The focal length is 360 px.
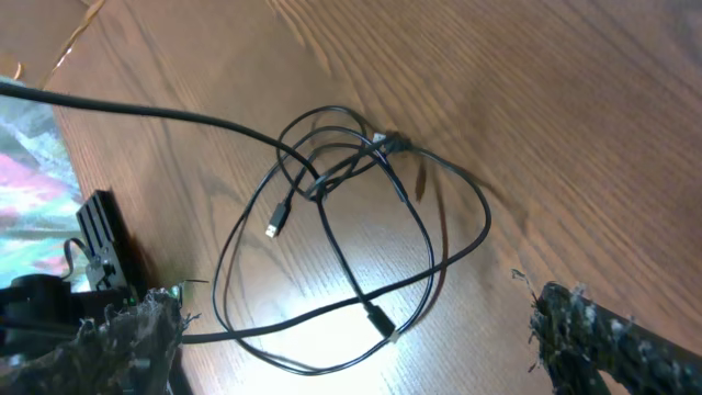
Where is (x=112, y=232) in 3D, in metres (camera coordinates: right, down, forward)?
(-0.349, 0.054, 0.524)

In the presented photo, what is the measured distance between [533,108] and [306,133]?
24.2 centimetres

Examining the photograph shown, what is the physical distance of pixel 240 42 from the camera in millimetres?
501

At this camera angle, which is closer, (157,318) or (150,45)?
(157,318)

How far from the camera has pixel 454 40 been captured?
0.366 m

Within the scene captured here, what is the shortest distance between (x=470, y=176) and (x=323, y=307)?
0.669 ft

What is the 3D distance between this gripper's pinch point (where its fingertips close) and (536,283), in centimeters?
26.4

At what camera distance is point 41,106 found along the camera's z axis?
77.0 centimetres

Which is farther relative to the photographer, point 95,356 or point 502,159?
point 502,159

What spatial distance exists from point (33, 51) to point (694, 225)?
101.2 cm

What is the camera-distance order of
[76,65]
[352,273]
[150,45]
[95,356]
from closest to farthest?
[95,356] → [352,273] → [150,45] → [76,65]

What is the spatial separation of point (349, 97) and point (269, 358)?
0.310m

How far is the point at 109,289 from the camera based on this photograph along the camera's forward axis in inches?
19.10

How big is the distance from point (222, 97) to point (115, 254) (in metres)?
0.270

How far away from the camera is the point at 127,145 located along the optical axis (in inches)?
22.62

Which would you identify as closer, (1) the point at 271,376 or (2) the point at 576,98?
(2) the point at 576,98

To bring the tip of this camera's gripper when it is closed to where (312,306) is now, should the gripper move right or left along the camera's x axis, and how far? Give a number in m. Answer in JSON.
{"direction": "left", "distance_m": 0.038}

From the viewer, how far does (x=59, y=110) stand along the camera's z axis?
68.8cm

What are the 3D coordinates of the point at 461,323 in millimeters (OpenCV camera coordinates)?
(103, 115, 321)

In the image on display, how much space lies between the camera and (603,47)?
307 millimetres

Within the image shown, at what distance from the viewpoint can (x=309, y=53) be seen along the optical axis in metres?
0.444

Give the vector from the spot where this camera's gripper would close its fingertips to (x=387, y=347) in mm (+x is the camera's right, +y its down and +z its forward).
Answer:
(39, 113, 251)

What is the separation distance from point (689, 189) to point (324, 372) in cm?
35.6

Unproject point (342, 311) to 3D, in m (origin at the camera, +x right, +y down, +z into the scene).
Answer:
(-0.005, 0.120, 0.371)

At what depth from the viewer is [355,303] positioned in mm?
367

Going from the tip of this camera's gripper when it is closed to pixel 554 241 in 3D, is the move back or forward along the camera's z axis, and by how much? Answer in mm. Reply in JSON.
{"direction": "forward", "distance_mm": 205}

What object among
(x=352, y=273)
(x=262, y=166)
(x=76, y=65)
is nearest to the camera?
(x=352, y=273)
